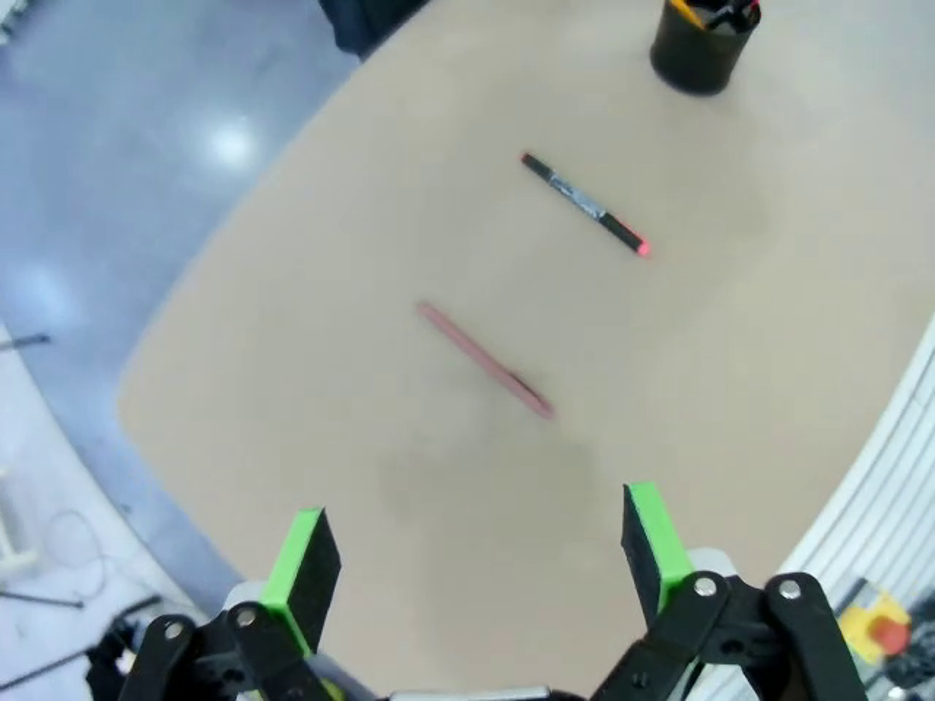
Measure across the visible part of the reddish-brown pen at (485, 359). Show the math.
Actual span ≈ 14.1 cm
Edge pixels: (420, 304), (553, 416)
Apparent span = sqrt((553 - 420)^2 + (416 - 304)^2) = 174 px
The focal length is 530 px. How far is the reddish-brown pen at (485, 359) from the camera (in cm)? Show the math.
Distance from the camera = focal length * actual span / apparent span = 530 * 14.1 / 174 = 42.9 cm
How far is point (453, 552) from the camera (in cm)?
41.7
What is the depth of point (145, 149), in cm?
161.9
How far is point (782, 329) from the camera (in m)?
0.395
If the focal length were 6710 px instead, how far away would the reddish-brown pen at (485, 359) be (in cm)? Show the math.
Distance from the camera = focal length * actual span / apparent span = 6710 * 14.1 / 174 = 543.7 cm
